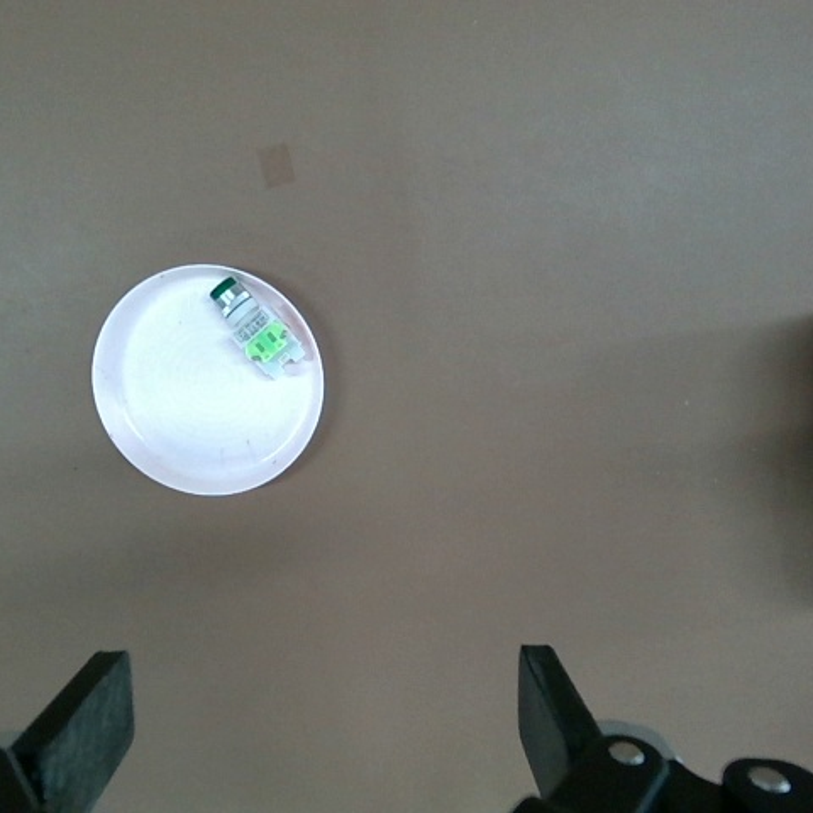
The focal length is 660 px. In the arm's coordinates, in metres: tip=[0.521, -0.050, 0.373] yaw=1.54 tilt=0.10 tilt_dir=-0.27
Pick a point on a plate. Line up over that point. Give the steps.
Plate: pixel (214, 427)
Spot straight below the gripper: (370, 402)
Offset right in the picture ≈ -0.129 m
Offset up in the picture ≈ -0.019 m
Picture right, in the arm's axes = (cos(yaw), sin(yaw)) = (cos(1.54), sin(1.54)) = (0.031, 1.000)
Picture up, in the arm's axes = (-sin(yaw), cos(yaw)) = (-1.000, 0.031)
Move = offset right · picture right + offset up · picture up = -0.129 · (0.031, 1.000) + (-0.019) · (-1.000, 0.031) = (0.015, -0.130) m
New position = tip + move = (0.521, -0.050) + (0.015, -0.130) = (0.536, -0.180) m
Length of the move = √(0.015² + (-0.130)²) = 0.131 m
Lined up to begin with (within 0.02 m)? 0.131 ≥ 0.02, so no
